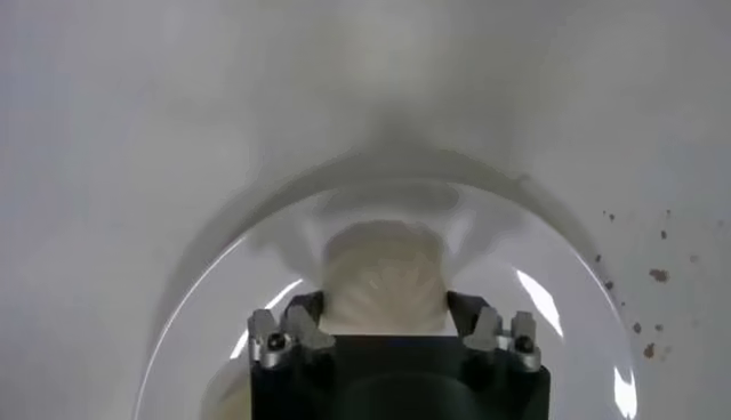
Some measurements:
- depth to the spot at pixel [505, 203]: 23 cm.
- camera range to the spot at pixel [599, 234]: 27 cm.
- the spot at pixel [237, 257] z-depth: 21 cm.
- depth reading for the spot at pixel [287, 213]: 21 cm.
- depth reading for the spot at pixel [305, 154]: 24 cm.
